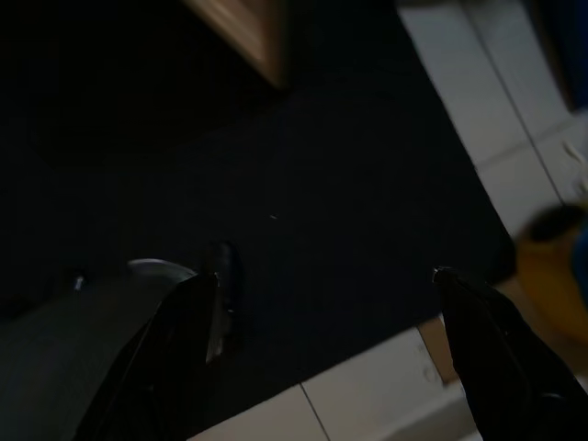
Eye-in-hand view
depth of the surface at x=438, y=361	68.1cm
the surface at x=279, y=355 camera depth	66.2cm
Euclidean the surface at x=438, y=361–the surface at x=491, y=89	53.2cm
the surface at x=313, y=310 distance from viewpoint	66.9cm
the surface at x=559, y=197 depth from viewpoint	71.7cm
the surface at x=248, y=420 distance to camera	65.4cm
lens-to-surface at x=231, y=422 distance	65.1cm
